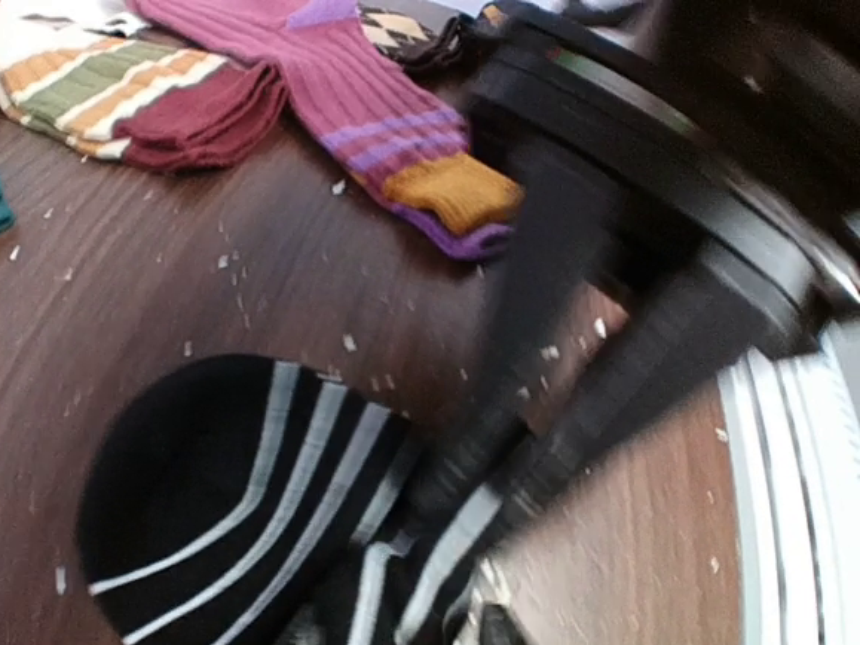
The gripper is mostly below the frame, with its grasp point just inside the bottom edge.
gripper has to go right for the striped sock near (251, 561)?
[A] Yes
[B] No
B
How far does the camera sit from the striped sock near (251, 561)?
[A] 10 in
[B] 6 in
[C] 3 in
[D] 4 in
D
